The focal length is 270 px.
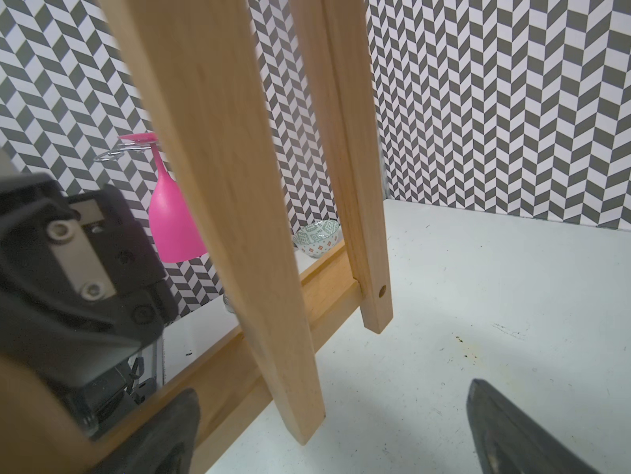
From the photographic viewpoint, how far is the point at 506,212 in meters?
0.56

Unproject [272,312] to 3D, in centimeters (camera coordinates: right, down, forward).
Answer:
(-1.5, 2.5, 9.1)

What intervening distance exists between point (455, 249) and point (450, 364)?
252 millimetres

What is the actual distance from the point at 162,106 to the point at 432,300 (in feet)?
1.38

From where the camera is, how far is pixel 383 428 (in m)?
0.27

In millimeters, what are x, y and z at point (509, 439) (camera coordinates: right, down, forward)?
(53, 51, 72)

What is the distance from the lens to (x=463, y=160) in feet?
1.94

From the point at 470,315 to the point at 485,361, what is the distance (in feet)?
0.23

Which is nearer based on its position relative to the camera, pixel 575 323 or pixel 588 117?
pixel 575 323

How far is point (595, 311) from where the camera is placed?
0.32 m

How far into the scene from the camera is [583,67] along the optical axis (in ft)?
1.31

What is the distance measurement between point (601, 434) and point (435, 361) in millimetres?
135

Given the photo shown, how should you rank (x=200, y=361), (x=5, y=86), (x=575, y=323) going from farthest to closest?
1. (x=5, y=86)
2. (x=575, y=323)
3. (x=200, y=361)

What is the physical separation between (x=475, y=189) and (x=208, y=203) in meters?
0.65

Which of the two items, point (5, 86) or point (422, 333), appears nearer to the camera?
point (422, 333)

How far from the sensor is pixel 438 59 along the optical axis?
554 millimetres

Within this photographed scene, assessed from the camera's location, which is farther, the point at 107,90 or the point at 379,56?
the point at 379,56

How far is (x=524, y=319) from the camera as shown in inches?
13.12

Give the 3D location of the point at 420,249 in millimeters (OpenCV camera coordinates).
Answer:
(211, 24, 536)

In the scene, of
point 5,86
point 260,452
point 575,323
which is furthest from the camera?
point 5,86

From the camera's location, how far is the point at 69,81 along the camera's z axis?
0.43 m

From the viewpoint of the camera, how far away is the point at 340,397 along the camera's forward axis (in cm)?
30.6

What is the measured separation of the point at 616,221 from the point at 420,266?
0.978ft
